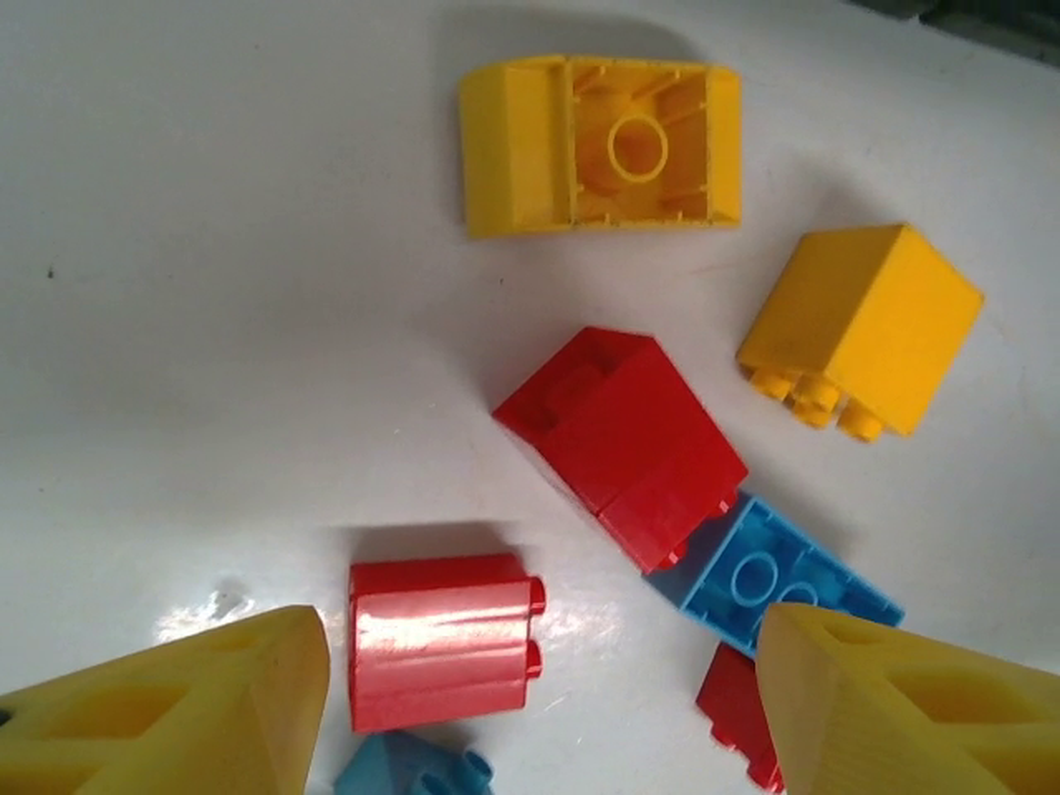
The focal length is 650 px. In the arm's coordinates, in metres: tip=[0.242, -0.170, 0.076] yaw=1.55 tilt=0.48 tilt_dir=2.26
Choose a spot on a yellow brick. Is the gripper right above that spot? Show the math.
Yellow brick: at (863, 323)
Spot straight below the gripper: (445, 515)
Error right in the image ≈ 0.085 m
Error up in the image ≈ 0.042 m
Image right, in the arm's axes = (cos(yaw), sin(yaw)) = (cos(1.55), sin(1.55)) = (0.021, 1.000)
Image up, in the arm's axes = (-sin(yaw), cos(yaw)) = (-1.000, 0.021)
Move = error right × image right + error up × image up = 0.085 × (0.021, 1.000) + 0.042 × (-1.000, 0.021) = (-0.040, 0.086) m
New position = tip + move = (0.242, -0.170) + (-0.040, 0.086) = (0.202, -0.084) m
Length of the move = √((-0.040)² + 0.086²) = 0.095 m
Lined up (within 0.02 m)? 0.095 ≥ 0.02, so no
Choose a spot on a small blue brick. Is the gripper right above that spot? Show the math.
Small blue brick: at (749, 562)
Spot straight below the gripper: (445, 515)
Error right in the image ≈ 0.068 m
Error up in the image ≈ -0.015 m
Image right, in the arm's axes = (cos(yaw), sin(yaw)) = (cos(1.55), sin(1.55)) = (0.021, 1.000)
Image up, in the arm's axes = (-sin(yaw), cos(yaw)) = (-1.000, 0.021)
Move = error right × image right + error up × image up = 0.068 × (0.021, 1.000) + (-0.015) × (-1.000, 0.021) = (0.016, 0.068) m
New position = tip + move = (0.242, -0.170) + (0.016, 0.068) = (0.258, -0.102) m
Length of the move = √(0.016² + 0.068²) = 0.070 m
Lined up (within 0.02 m)? 0.070 ≥ 0.02, so no
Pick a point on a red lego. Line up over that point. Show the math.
Red lego: at (443, 650)
Spot straight below the gripper: (445, 515)
Error right in the image ≈ -0.005 m
Error up in the image ≈ -0.025 m
Image right, in the arm's axes = (cos(yaw), sin(yaw)) = (cos(1.55), sin(1.55)) = (0.021, 1.000)
Image up, in the arm's axes = (-sin(yaw), cos(yaw)) = (-1.000, 0.021)
Move = error right × image right + error up × image up = -0.005 × (0.021, 1.000) + (-0.025) × (-1.000, 0.021) = (0.025, -0.006) m
New position = tip + move = (0.242, -0.170) + (0.025, -0.006) = (0.267, -0.176) m
Length of the move = √(0.025² + (-0.006)²) = 0.026 m
Lined up already (within 0.02 m)? 0.026 ≥ 0.02, so no
